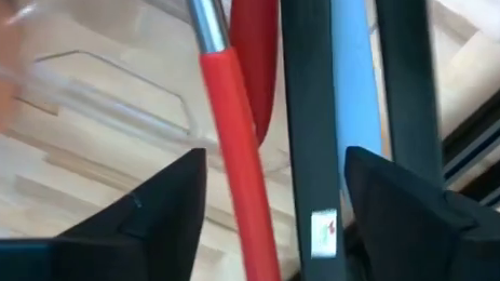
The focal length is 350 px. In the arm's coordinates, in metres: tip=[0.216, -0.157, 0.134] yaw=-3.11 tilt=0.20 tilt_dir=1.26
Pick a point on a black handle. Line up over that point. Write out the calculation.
Black handle: pixel (300, 76)
Going straight down, the gripper lands at: (283, 108)
Offset right in the picture ≈ 0.006 m
Offset up in the picture ≈ 0.013 m
Picture right, in the arm's axes = (cos(yaw), sin(yaw)) = (cos(-3.11), sin(-3.11)) = (-1.000, -0.032)
Picture up, in the arm's axes = (-sin(yaw), cos(yaw)) = (0.032, -1.000)
Move = offset right × picture right + offset up × picture up = 0.006 × (-1.000, -0.032) + 0.013 × (0.032, -1.000) = (-0.006, -0.013) m
Target = tip + move = (0.216, -0.157) + (-0.006, -0.013) = (0.210, -0.170) m
Distance to move = √((-0.006)² + (-0.013)²) = 0.014 m
Lined up before the move (within 0.02 m)? 0.014 < 0.02, so yes
